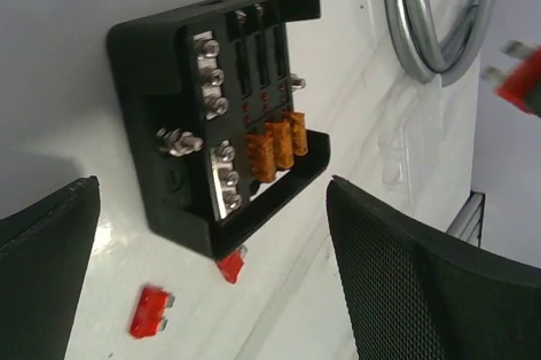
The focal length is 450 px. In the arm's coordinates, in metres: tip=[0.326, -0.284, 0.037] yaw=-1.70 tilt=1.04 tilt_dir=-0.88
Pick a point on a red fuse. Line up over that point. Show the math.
Red fuse: pixel (149, 321)
Where the gripper would land: (161, 174)
Offset right in the picture ≈ 0.001 m
Offset up in the picture ≈ -0.063 m
Picture right, in the arm's axes = (cos(yaw), sin(yaw)) = (cos(-1.70), sin(-1.70)) = (-0.129, -0.992)
Picture up, in the arm's axes = (-sin(yaw), cos(yaw)) = (0.992, -0.129)
Move = offset right × picture right + offset up × picture up = 0.001 × (-0.129, -0.992) + (-0.063) × (0.992, -0.129) = (-0.063, 0.007) m
Target = tip + move = (0.326, -0.284) + (-0.063, 0.007) = (0.263, -0.277) m
Distance to move = √((-0.063)² + 0.007²) = 0.063 m
Lined up before moving (within 0.02 m)? 0.063 ≥ 0.02, so no
